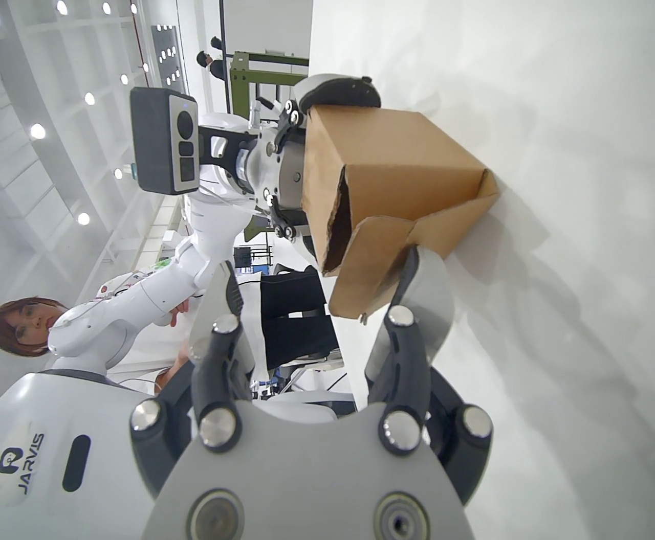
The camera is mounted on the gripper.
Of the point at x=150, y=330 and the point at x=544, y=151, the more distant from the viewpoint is the point at x=150, y=330.
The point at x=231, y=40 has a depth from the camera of 1196 mm.
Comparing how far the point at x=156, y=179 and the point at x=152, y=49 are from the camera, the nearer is the point at x=156, y=179.
